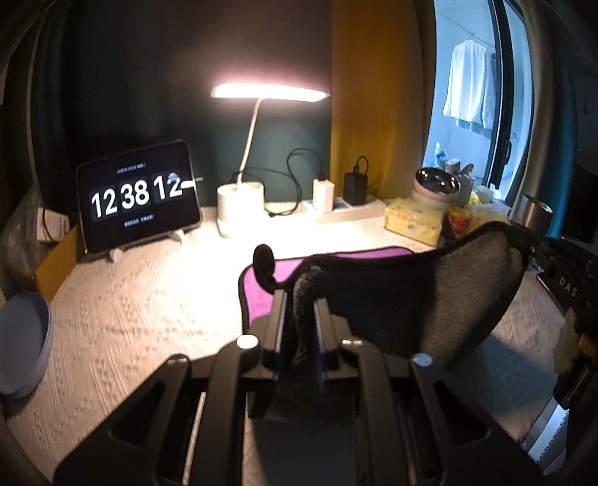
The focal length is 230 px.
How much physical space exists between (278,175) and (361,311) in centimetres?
39.9

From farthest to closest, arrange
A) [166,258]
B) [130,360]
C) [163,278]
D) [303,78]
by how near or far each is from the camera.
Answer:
1. [303,78]
2. [166,258]
3. [163,278]
4. [130,360]

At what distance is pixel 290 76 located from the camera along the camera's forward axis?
364 millimetres

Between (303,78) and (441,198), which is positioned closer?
(303,78)

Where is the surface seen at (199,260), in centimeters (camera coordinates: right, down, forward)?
(-15.8, 3.0, 34.6)

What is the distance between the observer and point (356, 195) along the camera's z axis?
0.480 m

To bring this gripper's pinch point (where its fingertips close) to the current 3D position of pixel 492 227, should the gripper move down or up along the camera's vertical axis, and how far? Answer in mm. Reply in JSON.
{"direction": "up", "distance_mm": 50}

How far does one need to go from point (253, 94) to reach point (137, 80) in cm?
29.0

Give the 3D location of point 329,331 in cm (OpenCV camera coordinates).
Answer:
(1.3, 3.5, 8.3)

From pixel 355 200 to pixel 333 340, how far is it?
0.443m

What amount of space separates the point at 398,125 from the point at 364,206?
0.683ft

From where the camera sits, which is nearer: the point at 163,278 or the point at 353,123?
the point at 163,278

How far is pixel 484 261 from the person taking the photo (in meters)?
0.164

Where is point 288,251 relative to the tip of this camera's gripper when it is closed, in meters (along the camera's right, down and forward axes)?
(-0.013, -0.018, 0.249)

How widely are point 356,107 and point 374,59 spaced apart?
128 mm

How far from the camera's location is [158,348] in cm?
20.2

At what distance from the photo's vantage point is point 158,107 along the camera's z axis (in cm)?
33.7

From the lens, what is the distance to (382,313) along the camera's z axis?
0.458 ft

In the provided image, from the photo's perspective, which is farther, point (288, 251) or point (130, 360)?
point (288, 251)

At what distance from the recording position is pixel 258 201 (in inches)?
17.36

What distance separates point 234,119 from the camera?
1.303 feet

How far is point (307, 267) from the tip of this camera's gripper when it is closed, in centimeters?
2.1

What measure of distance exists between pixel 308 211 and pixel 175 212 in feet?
0.891

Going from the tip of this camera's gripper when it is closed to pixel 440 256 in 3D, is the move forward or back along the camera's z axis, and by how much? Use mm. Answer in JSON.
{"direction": "forward", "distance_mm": 36}

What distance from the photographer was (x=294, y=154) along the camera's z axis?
1.512 ft

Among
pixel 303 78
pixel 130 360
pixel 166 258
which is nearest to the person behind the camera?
pixel 130 360

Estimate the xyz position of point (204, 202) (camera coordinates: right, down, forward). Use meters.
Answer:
(-0.211, -0.090, 0.490)
